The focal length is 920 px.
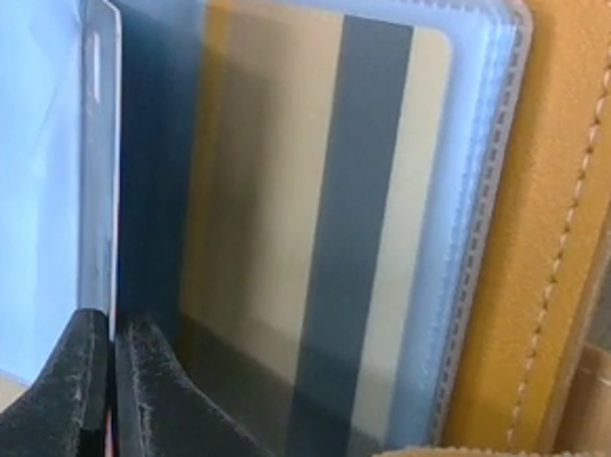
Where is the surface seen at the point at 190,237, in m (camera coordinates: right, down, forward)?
(-0.020, 0.002, 0.155)

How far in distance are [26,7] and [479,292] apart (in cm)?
10.0

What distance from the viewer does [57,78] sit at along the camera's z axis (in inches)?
6.59

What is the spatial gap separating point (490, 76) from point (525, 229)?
19 millimetres

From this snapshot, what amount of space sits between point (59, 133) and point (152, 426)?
0.09m

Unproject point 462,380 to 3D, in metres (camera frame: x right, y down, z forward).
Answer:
(0.020, 0.020, 0.127)

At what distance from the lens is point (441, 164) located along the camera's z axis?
0.394 ft

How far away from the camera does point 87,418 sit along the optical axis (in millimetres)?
94

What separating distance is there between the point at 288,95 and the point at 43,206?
66mm

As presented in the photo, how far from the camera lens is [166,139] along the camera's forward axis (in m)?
0.15

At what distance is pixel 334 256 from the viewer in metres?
0.13

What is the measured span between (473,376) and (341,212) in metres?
0.03

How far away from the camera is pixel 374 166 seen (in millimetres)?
127

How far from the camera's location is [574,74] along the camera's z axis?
0.11 metres

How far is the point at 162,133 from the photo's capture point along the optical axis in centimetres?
15.4

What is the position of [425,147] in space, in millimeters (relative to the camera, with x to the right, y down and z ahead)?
(14, -10, 121)

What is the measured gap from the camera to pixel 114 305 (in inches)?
5.91
